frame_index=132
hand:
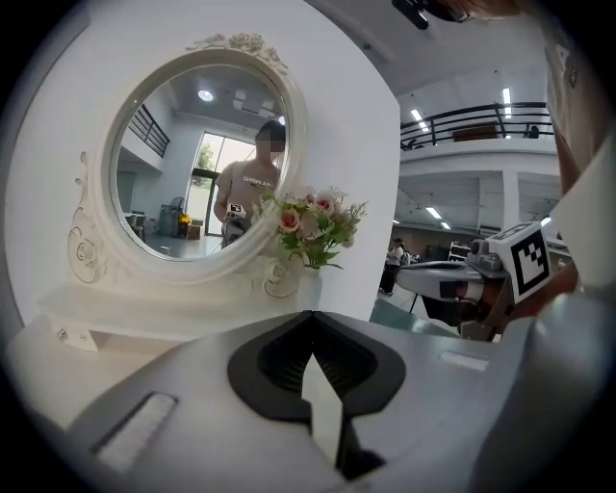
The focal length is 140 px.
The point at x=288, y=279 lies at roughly 394 mm from the camera.
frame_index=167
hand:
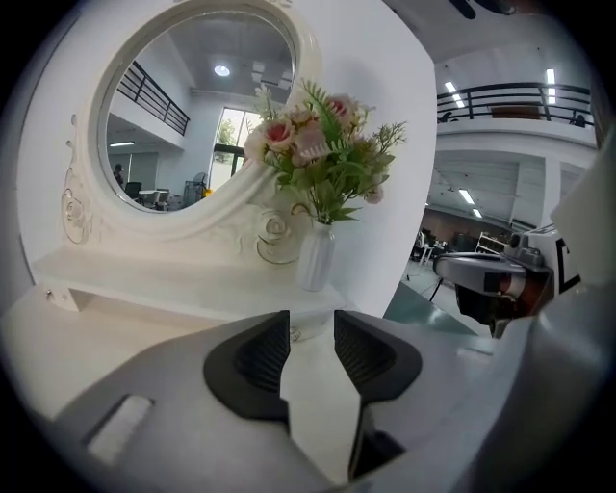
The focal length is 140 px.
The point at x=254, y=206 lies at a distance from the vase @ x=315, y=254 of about 141 mm.
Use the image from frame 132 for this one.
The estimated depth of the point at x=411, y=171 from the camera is 2204 mm.
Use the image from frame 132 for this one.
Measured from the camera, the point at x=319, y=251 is 320 mm away.
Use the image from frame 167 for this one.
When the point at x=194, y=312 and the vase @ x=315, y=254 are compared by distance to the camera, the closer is the point at x=194, y=312.
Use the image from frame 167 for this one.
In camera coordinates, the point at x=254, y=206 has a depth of 253 mm.
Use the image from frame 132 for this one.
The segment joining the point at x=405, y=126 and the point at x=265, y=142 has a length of 3512 mm.
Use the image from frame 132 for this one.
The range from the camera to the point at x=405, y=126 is 2183 mm.
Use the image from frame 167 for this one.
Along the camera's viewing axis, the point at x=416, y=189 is 495 mm out.
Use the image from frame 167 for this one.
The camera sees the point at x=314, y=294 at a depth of 258 mm.
